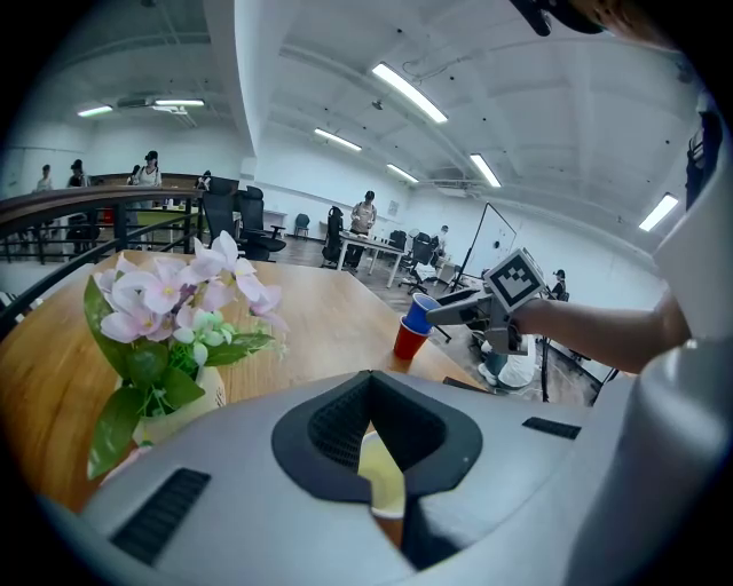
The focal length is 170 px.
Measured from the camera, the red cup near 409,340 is 0.34 meters away.
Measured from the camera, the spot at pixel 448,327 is 2.43 meters away.
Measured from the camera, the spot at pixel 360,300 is 0.57 meters away.
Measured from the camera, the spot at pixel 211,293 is 0.11 meters away.
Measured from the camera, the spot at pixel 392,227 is 6.10 meters away.
